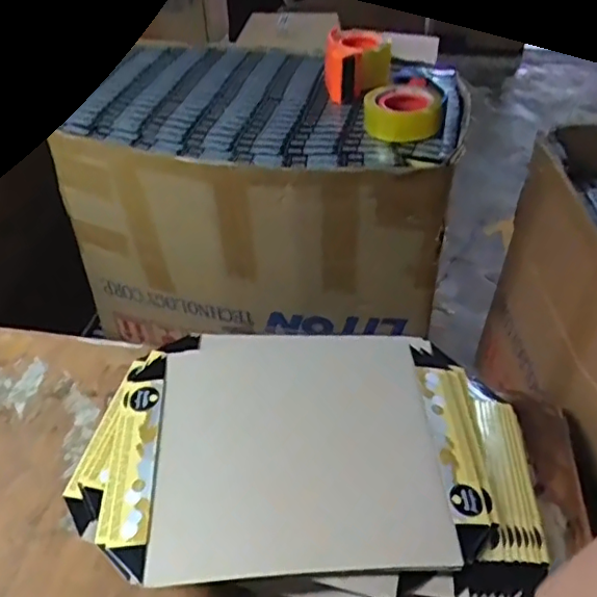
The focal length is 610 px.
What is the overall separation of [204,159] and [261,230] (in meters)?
0.14

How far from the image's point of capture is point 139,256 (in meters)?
1.02

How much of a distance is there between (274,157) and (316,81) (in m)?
0.29

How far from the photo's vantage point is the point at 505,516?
22.56 inches

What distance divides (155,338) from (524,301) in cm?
67.1

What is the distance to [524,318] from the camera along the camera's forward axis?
976 mm

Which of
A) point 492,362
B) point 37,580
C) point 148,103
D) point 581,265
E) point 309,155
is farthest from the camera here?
point 492,362

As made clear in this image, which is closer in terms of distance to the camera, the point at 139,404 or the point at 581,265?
the point at 139,404

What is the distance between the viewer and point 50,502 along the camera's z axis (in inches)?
25.06

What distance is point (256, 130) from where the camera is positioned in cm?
90.6

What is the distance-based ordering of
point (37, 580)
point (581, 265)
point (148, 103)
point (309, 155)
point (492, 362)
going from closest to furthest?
point (37, 580)
point (581, 265)
point (309, 155)
point (148, 103)
point (492, 362)

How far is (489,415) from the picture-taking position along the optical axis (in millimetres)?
678

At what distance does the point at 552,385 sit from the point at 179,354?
0.53 m

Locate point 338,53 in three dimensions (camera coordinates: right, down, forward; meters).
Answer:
(0.062, -0.379, 0.949)

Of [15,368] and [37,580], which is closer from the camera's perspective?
[37,580]

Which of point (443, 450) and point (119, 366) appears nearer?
point (443, 450)

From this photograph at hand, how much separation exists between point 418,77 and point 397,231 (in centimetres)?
22.8

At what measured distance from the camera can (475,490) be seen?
0.57m

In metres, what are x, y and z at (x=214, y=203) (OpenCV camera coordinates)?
(-0.118, -0.134, 0.864)

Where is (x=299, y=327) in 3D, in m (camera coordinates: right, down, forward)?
(0.001, 0.049, 1.054)

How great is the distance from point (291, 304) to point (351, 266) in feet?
0.43

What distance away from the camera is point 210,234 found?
92.4 centimetres

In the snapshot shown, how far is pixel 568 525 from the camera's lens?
63.3cm
